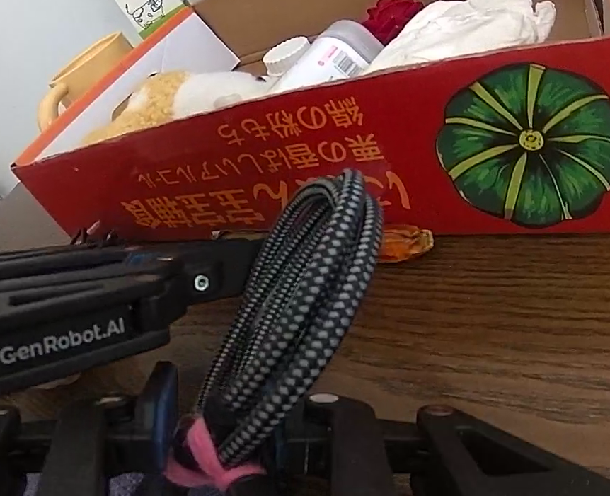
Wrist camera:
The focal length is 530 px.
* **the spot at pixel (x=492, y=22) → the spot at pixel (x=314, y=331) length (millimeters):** 145
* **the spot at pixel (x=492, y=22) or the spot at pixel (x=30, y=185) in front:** spot at pixel (x=492, y=22)
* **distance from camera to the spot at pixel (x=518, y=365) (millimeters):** 142
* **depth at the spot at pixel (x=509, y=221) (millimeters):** 170
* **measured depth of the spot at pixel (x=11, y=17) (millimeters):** 967
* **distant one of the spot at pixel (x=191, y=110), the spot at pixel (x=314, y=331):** spot at pixel (x=191, y=110)
